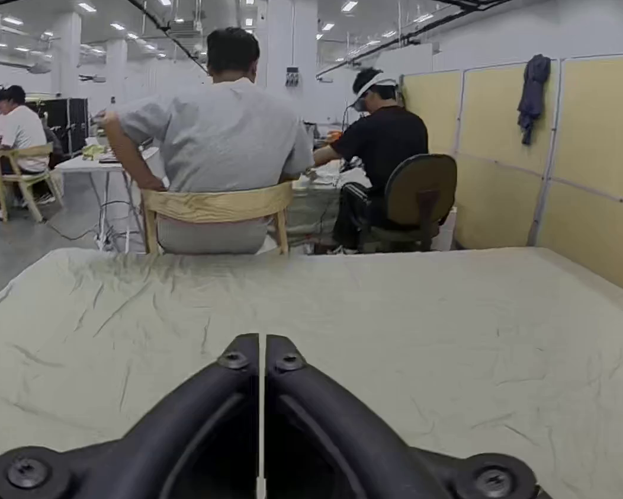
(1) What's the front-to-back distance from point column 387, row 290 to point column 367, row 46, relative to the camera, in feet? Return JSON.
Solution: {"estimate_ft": 20.8}
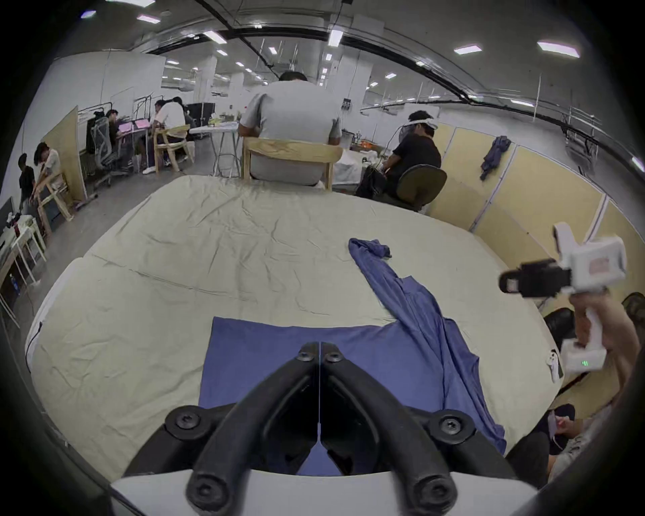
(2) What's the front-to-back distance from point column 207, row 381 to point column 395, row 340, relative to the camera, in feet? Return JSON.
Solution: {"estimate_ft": 0.4}
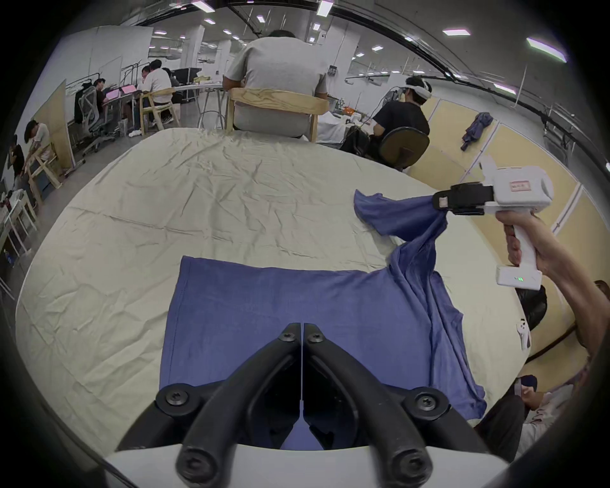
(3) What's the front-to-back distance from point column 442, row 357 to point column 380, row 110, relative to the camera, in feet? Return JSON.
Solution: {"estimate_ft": 2.9}
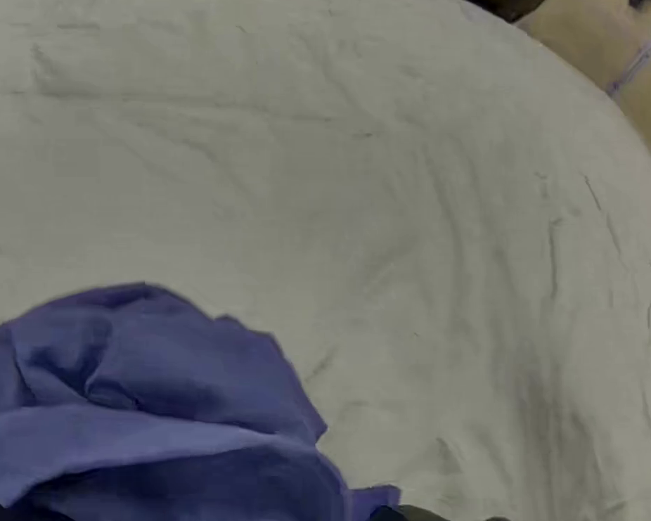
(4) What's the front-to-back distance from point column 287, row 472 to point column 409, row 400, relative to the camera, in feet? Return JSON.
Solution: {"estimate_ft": 0.5}
